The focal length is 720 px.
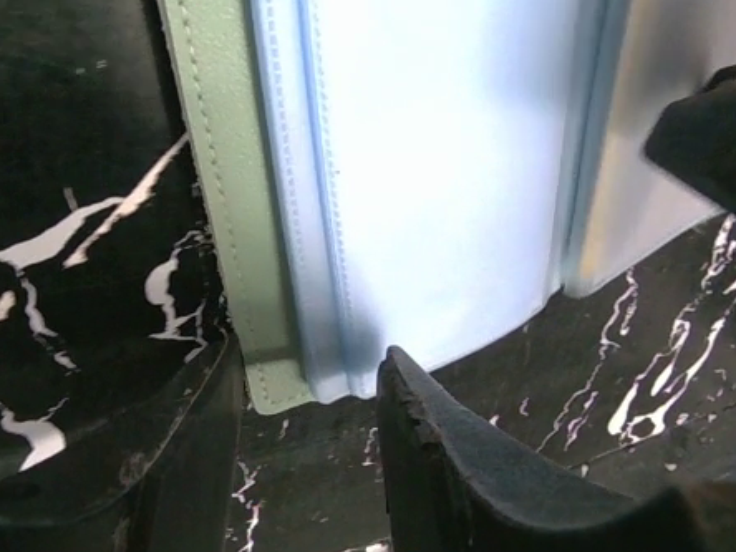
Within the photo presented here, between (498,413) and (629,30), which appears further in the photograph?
(498,413)

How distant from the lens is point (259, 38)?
4.20 inches

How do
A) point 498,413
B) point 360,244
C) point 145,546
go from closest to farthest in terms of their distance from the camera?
point 145,546, point 360,244, point 498,413

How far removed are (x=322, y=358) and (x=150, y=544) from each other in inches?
3.37

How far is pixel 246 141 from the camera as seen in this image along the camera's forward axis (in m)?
0.118

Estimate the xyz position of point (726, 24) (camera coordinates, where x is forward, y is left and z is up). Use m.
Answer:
(0.156, -0.076, 0.054)

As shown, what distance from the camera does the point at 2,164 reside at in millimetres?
102

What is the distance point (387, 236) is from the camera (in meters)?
0.142

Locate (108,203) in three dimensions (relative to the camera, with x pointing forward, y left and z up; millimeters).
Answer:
(115, 43, 12)

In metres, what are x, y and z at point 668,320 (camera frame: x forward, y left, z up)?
(0.241, -0.097, -0.015)

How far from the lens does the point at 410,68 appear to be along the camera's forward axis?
12.3 cm

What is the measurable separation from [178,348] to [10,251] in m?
0.040

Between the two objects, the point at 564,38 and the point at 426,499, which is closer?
the point at 426,499

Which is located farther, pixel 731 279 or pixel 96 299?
pixel 731 279

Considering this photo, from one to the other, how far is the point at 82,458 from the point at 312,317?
0.220 ft

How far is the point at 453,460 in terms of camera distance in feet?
0.274

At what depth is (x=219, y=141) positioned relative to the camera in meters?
0.116

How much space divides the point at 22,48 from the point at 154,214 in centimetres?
3.5

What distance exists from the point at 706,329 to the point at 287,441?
0.163m

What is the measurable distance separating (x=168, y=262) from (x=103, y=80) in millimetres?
36

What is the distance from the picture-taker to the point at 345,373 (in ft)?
0.526

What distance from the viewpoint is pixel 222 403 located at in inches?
4.68

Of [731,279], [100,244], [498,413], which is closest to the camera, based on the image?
[100,244]
